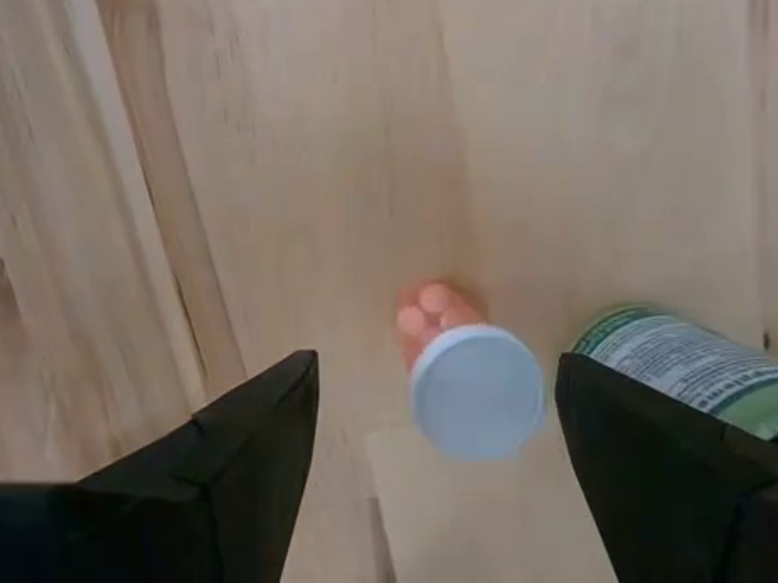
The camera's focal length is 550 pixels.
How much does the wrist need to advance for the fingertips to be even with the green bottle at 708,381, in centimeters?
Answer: 1.6cm
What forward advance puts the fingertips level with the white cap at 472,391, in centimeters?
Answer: 0.8cm
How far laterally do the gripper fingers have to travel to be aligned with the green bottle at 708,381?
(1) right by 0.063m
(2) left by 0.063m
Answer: 1
